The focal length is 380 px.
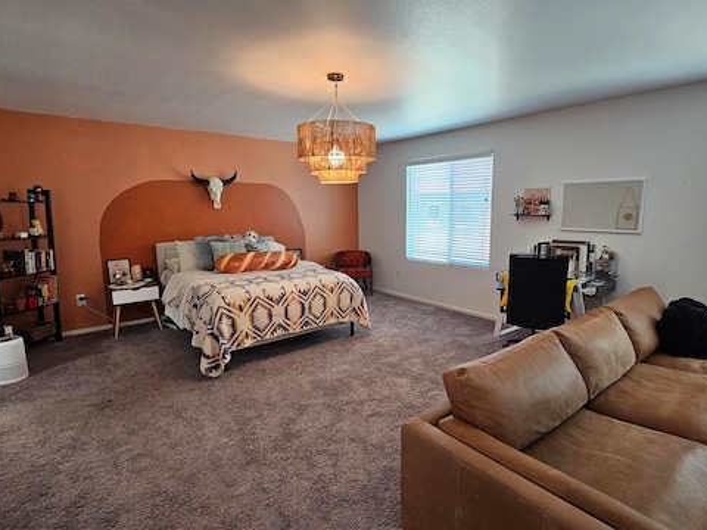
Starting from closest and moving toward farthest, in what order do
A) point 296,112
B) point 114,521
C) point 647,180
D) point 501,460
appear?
point 501,460
point 114,521
point 647,180
point 296,112

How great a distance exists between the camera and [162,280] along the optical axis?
16.2 feet

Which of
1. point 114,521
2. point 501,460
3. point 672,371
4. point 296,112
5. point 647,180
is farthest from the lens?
point 296,112

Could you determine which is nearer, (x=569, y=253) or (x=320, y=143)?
(x=320, y=143)

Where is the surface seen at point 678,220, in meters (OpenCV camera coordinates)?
(2.85, -0.39, 3.21)

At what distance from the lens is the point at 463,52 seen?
2.43 meters

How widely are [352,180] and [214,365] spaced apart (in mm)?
1971

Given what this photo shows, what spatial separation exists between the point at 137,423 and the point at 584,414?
109 inches

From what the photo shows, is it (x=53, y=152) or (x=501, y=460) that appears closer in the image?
(x=501, y=460)

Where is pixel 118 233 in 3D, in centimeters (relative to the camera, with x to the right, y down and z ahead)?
(-281, -38, 476)

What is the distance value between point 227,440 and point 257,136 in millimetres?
4190

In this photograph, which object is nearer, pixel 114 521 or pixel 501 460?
pixel 501 460

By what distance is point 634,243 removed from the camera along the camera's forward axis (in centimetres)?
350

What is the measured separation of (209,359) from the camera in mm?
3318

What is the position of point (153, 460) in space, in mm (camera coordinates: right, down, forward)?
(-1159, 1141, 2303)

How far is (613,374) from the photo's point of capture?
6.80 feet

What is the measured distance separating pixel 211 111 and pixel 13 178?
215 cm

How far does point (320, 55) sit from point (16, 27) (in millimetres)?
1653

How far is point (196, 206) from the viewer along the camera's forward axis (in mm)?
5230

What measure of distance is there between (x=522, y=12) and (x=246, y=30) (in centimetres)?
148

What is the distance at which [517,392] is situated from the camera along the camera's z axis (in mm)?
1527

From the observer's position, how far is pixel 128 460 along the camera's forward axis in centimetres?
231

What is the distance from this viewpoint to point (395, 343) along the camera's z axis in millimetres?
4056
